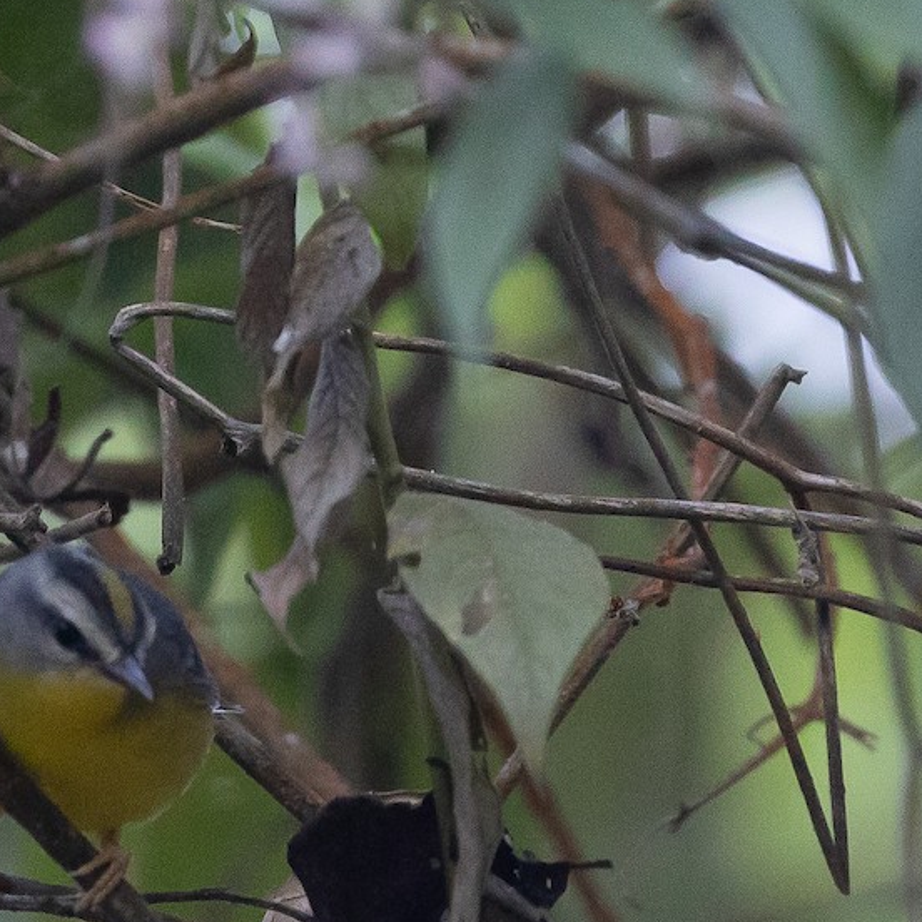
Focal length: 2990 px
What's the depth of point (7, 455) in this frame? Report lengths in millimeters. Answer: 626 mm.
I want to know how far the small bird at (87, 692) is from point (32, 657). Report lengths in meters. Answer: 0.014 m.
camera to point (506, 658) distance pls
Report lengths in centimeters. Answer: 44.6 cm.
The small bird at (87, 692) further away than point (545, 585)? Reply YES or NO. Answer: YES.
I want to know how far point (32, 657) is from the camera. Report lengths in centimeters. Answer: 64.0 cm.
